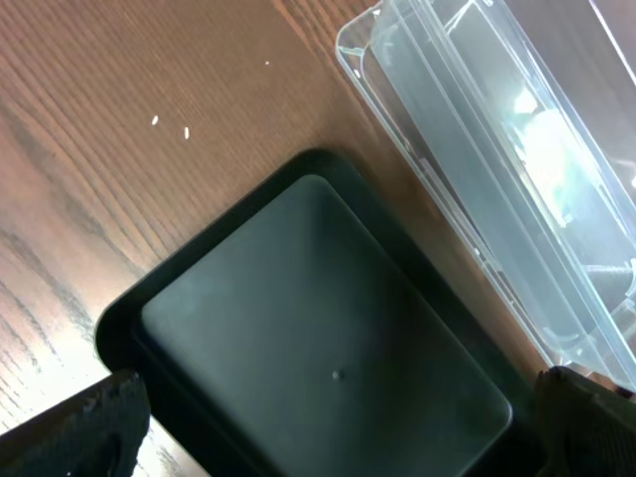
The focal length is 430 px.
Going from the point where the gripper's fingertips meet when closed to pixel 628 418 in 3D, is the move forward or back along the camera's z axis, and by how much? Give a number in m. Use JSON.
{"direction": "back", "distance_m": 0.032}

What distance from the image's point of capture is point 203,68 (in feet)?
0.995

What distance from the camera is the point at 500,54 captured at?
34.0 centimetres

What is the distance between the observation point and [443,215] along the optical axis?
324mm

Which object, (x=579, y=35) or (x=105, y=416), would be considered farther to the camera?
(x=579, y=35)

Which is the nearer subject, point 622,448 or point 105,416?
point 622,448

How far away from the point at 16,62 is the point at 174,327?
0.199m

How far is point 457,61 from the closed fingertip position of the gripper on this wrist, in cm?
19.2

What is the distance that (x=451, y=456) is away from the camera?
31.4 cm

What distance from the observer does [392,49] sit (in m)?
0.311

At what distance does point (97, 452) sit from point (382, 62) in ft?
1.003

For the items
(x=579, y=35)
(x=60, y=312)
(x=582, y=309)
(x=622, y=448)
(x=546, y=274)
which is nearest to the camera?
(x=622, y=448)

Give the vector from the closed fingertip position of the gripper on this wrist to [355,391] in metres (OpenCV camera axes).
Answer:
(0.023, 0.075, 0.210)

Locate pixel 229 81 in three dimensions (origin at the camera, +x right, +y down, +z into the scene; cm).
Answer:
(-6.2, -11.1, 30.6)

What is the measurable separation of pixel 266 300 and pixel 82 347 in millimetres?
121

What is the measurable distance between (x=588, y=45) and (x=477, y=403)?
0.313 metres

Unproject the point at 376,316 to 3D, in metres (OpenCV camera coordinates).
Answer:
(0.043, 0.056, 0.310)

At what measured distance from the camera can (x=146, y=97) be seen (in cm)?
29.6

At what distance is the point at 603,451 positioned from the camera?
0.210 ft

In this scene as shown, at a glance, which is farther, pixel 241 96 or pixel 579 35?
pixel 579 35

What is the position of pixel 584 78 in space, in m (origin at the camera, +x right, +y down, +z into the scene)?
(0.227, -0.136, 0.352)

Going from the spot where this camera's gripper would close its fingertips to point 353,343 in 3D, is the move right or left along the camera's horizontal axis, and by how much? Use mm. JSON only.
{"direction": "right", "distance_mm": 22}

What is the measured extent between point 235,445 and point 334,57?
0.283 metres

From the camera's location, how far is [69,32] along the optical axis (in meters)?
0.291

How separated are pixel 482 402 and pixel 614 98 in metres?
0.280

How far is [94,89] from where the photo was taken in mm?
291

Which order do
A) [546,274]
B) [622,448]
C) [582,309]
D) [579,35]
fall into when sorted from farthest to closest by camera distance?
[579,35]
[546,274]
[582,309]
[622,448]
